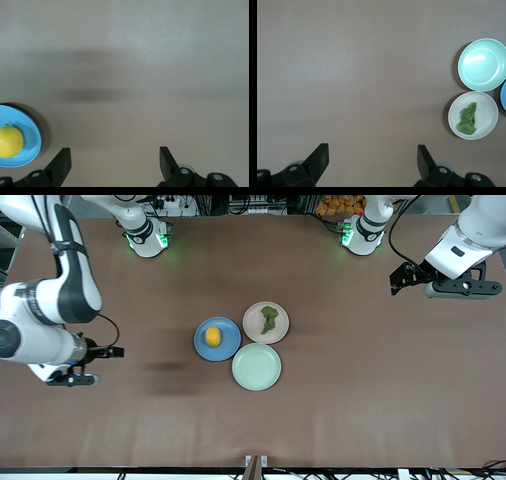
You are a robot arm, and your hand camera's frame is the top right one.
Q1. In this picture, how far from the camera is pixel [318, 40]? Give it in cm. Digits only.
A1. 58.3

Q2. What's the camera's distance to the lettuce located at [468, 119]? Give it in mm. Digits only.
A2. 584

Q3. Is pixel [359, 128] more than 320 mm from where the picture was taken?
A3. yes

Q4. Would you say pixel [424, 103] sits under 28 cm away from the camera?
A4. no

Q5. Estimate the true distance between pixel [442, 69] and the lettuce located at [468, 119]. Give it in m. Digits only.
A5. 0.220

